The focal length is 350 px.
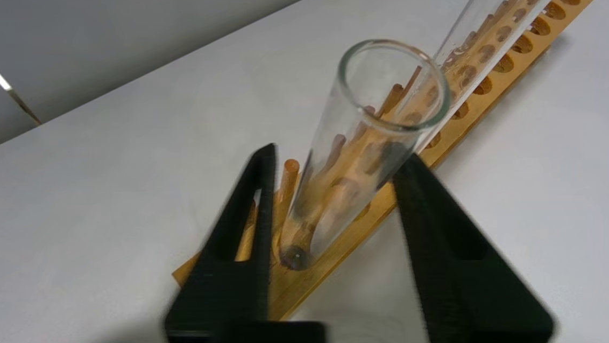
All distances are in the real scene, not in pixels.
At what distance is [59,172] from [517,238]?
0.33 metres

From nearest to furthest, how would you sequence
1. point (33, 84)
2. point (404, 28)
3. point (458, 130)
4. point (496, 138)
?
point (458, 130), point (33, 84), point (496, 138), point (404, 28)

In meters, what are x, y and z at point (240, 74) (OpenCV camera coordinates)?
(-0.057, -0.086, 0.305)

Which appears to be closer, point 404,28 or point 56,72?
point 56,72

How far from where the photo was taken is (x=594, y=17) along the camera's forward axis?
0.42 metres

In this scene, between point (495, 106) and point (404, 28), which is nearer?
point (495, 106)

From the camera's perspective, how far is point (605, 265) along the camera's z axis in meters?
0.25

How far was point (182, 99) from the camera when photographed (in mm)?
282

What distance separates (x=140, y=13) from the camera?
0.26 m

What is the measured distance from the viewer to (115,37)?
25.8cm

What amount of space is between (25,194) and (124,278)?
9.0cm

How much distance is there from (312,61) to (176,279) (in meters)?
0.22

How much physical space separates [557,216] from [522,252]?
0.163 ft

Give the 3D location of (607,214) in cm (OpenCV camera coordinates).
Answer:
(24.4, 3.5, 27.7)

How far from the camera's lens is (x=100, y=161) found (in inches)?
9.66

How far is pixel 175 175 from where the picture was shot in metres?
0.25

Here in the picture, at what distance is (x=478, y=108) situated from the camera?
7.99 inches

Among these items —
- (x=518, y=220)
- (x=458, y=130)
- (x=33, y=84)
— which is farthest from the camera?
(x=518, y=220)

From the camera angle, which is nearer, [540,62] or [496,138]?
[496,138]

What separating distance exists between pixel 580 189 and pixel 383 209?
9.03 inches

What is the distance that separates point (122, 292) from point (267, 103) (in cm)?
17.4

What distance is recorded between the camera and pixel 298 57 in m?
0.33

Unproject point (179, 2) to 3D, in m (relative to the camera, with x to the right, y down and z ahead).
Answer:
(-0.102, -0.137, 0.278)
